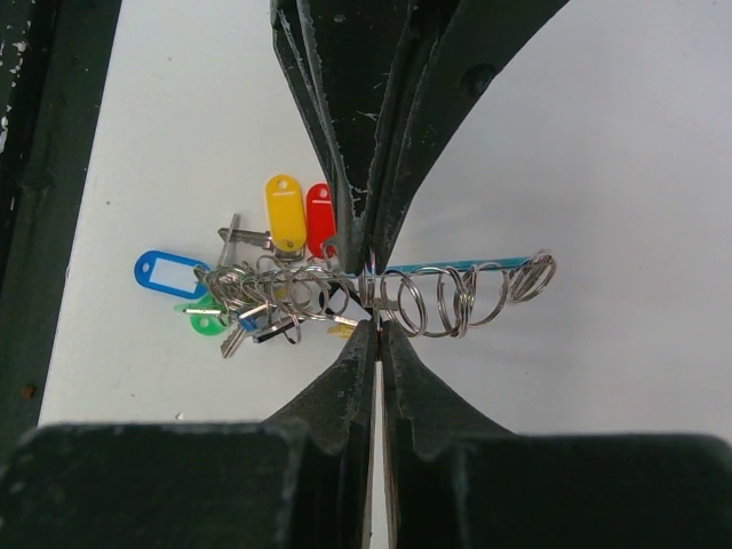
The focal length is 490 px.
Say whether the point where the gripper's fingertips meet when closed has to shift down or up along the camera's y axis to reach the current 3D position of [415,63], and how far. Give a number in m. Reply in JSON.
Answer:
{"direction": "up", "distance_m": 0.061}

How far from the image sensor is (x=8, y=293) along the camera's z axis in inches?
10.99

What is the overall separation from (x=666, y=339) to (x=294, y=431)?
452 millimetres

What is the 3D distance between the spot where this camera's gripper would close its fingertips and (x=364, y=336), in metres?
0.023

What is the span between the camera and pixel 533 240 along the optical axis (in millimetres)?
372

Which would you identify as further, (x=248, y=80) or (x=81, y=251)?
(x=248, y=80)

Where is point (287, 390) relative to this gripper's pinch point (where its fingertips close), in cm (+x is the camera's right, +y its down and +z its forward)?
(-5.2, 5.5, 15.9)

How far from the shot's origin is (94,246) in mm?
283

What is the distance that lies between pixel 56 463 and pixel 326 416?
50 millimetres

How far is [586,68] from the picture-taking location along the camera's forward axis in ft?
1.316

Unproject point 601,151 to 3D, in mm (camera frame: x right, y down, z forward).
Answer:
(195, -102, 399)

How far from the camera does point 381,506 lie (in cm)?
8.4

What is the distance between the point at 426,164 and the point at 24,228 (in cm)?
26.4

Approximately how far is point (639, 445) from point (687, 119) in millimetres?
507

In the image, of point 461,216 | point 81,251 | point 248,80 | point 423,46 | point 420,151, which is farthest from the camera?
point 461,216

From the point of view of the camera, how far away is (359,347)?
119 millimetres

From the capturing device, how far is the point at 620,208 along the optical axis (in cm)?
40.0

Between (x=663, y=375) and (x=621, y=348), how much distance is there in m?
0.050

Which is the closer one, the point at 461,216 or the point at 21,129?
the point at 21,129

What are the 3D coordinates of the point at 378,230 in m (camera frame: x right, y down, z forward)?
(0.004, -0.013, 0.146)

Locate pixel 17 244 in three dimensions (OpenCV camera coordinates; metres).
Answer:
(-0.197, -0.017, 0.284)

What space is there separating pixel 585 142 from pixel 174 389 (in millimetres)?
355

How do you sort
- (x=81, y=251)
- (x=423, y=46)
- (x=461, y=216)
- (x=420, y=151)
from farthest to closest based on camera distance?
(x=461, y=216), (x=81, y=251), (x=420, y=151), (x=423, y=46)

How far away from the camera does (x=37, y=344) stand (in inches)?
11.01

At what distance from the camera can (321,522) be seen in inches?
1.70

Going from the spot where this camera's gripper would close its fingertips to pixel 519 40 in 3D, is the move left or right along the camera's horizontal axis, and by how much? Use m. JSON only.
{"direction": "right", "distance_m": 0.027}

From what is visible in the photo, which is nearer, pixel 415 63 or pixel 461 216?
pixel 415 63
